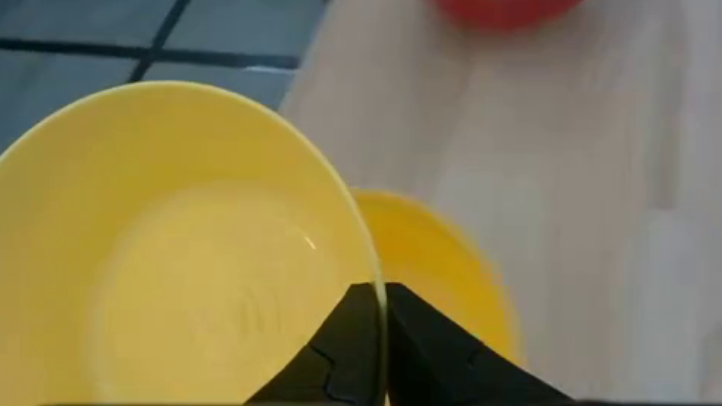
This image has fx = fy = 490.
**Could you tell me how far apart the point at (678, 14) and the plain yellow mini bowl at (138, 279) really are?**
Approx. 49.5 cm.

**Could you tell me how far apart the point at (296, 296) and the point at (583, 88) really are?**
Approx. 19.5 cm.

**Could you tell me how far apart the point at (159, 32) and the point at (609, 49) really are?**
Approx. 210.3 cm.

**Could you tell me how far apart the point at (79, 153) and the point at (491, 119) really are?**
Approx. 19.4 cm.

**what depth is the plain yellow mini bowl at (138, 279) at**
Approx. 14.1 cm.

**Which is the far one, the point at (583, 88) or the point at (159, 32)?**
The point at (159, 32).

